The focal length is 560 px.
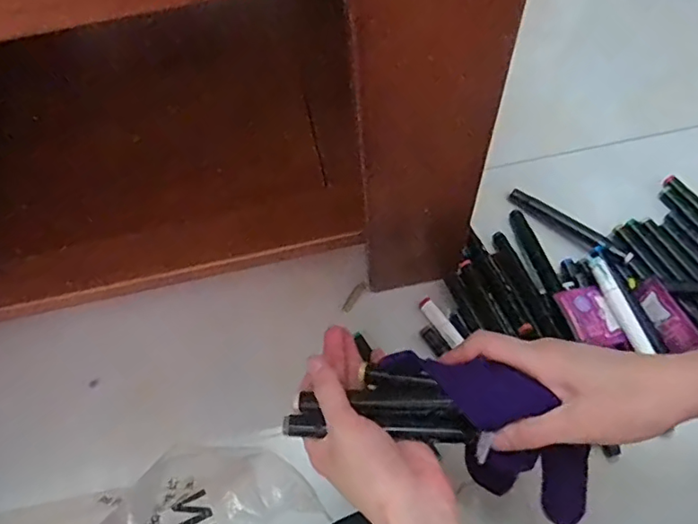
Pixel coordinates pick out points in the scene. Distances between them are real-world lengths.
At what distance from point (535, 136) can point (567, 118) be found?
70 millimetres

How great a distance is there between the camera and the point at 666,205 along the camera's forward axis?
0.654 meters

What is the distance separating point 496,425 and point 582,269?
294 millimetres

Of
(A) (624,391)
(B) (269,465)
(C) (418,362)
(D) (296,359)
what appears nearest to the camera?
(A) (624,391)

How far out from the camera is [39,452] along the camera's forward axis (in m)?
0.688

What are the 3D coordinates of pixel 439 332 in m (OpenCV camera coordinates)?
(0.096, 0.075, 0.598)

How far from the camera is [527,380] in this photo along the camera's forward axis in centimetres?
36.3

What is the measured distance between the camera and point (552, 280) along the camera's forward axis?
1.943ft

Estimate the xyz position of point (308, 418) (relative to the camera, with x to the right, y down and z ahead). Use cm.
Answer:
(-2.8, 10.9, 39.3)

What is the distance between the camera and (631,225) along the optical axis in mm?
636

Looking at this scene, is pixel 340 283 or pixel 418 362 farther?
pixel 340 283

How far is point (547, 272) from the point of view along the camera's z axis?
1.961ft

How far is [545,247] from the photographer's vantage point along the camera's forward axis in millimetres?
648

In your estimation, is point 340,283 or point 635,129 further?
point 635,129

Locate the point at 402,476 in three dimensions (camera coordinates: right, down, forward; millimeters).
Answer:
(33, 133, 348)

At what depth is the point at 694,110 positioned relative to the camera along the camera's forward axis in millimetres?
973

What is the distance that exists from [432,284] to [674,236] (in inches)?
10.93

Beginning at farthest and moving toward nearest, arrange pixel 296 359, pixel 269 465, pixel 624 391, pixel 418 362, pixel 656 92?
pixel 656 92 → pixel 296 359 → pixel 269 465 → pixel 418 362 → pixel 624 391

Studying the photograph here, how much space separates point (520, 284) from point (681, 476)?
22.8 cm

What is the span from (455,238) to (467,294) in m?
0.062

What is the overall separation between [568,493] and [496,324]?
21.4cm

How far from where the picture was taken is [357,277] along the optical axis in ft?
2.051

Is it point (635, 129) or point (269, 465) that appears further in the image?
point (635, 129)
